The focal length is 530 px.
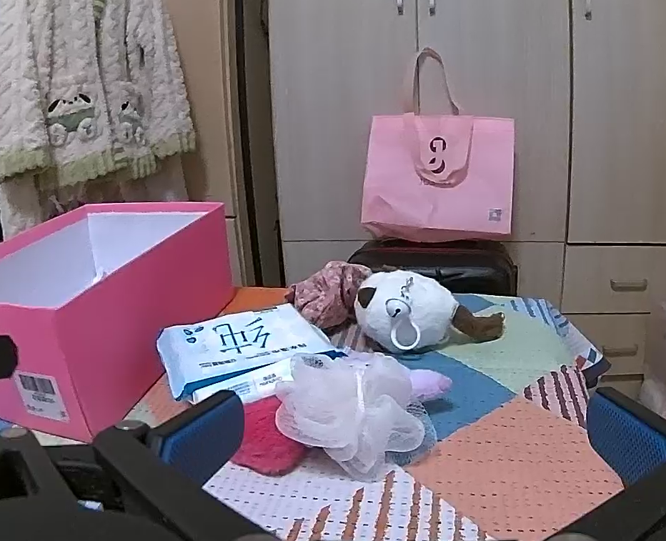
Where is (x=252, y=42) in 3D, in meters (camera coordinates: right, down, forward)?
(-0.245, -0.644, 1.413)

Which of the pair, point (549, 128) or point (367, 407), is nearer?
point (367, 407)

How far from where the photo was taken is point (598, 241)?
3.813 ft

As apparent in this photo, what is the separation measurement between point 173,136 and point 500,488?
1.19 meters

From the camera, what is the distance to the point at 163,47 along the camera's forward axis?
3.974ft

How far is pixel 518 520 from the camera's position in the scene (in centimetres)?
26.1

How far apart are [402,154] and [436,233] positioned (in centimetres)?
18.4

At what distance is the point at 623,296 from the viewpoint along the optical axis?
119.3 centimetres

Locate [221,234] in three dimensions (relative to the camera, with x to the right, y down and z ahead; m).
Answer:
(-0.121, -0.038, 0.567)

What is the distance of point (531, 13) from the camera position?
1.02 metres

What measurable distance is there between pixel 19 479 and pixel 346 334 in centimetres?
43.2

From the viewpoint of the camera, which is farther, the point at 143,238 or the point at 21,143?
the point at 21,143

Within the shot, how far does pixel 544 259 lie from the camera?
1.21 m

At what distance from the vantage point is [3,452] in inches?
2.88

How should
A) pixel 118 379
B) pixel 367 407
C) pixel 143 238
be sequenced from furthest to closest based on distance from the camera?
pixel 143 238 > pixel 118 379 > pixel 367 407

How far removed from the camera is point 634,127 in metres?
1.05

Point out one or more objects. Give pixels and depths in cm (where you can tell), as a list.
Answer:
- fleece robe [76, 66]: 101.8 cm
- open pink box [70, 307]: 33.0 cm
- pale mesh bath pouf [355, 416]
- patchwork-covered table [506, 464]: 30.7 cm
- panda plush [414, 317]: 43.1 cm
- blue-and-white tissue pack [250, 346]: 38.6 cm

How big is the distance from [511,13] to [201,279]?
0.93 meters
